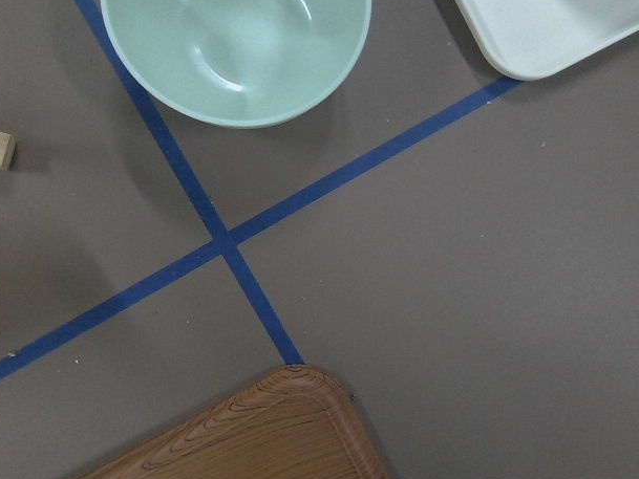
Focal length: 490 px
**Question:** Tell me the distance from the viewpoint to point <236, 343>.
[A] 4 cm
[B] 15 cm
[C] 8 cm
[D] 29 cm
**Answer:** D

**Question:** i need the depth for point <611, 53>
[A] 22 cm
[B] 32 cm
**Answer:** B

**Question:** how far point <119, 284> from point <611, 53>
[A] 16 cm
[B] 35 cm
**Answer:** B

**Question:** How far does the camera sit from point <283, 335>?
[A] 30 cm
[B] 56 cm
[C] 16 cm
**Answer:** A

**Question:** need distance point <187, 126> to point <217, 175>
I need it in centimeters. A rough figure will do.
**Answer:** 3 cm

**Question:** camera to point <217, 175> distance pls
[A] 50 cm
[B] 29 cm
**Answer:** B

